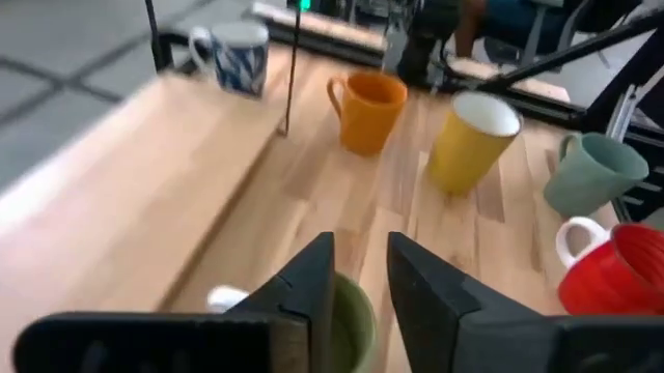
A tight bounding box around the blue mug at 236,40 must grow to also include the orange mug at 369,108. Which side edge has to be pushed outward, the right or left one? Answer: right
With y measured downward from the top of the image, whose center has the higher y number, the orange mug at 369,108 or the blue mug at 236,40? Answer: the orange mug
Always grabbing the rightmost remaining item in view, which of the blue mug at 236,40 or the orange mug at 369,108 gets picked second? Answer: the blue mug
